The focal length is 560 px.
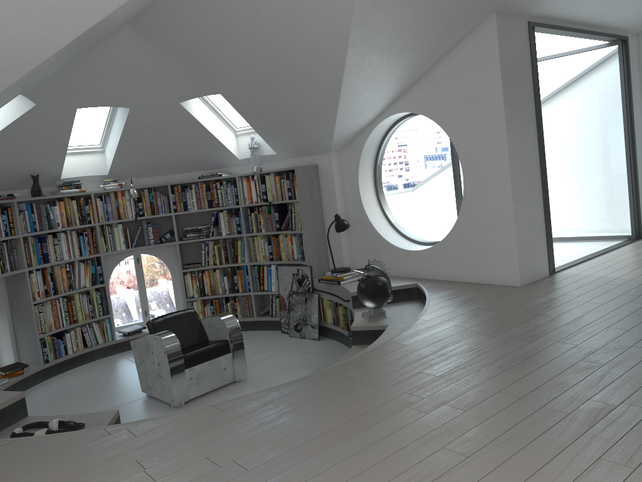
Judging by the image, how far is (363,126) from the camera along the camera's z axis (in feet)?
20.3

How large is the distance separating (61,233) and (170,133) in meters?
1.78

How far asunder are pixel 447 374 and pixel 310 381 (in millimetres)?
803

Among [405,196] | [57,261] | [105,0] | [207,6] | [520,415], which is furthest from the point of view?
[405,196]

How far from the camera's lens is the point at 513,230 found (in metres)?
5.02

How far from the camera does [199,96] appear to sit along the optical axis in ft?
20.3

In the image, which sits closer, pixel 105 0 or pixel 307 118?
pixel 105 0

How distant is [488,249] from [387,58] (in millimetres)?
2003

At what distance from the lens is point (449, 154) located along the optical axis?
3497 cm

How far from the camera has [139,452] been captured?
8.74ft

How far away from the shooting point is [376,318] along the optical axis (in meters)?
5.14

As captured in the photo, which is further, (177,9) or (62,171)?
(62,171)

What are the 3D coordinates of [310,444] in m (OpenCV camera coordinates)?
(-0.05, 1.01, 2.54)

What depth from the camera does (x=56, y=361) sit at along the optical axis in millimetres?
6406

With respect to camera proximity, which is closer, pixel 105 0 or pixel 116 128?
pixel 105 0

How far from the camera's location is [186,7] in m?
4.70

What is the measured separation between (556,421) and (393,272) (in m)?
3.80

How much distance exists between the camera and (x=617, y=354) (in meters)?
3.17

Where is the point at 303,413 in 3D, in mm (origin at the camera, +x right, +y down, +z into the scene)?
(-89, 982, 2881)

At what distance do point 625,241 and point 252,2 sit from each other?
16.7 feet

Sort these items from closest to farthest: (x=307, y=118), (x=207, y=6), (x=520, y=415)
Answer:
(x=520, y=415)
(x=207, y=6)
(x=307, y=118)

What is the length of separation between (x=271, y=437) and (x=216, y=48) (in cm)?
374

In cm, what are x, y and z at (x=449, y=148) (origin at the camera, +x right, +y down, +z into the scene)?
(806, -477, 3495)
